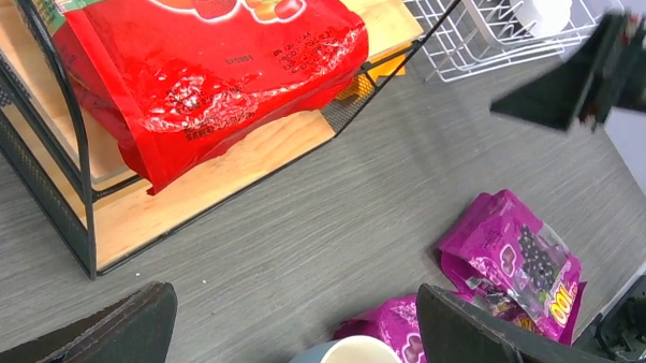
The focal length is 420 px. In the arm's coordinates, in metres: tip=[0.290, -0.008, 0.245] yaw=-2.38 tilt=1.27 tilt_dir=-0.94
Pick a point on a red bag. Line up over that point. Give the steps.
Red bag: at (206, 55)
Spot straight below the gripper: (185, 354)
Gap right in the image ≈ -0.038 m (as if seen from straight overhead; perspective puts the point's pixel right of the landing spot)
Gap up in the image ≈ 0.101 m
Image right, in the arm's axes = (cos(yaw), sin(yaw)) = (cos(-2.38), sin(-2.38)) = (-0.724, -0.690)
Image up, in the arm's axes = (-sin(yaw), cos(yaw)) = (0.690, -0.724)
Move = gap right * image right + gap up * image up = -0.038 * (-0.724, -0.690) + 0.101 * (0.690, -0.724) = (0.097, -0.047) m
New position = tip + move = (0.290, -0.008) + (0.097, -0.047) = (0.387, -0.055) m
Distance to move = sqrt(0.097^2 + (-0.047)^2) = 0.108 m
Already lined up (within 0.02 m)? 0.108 >= 0.02, so no
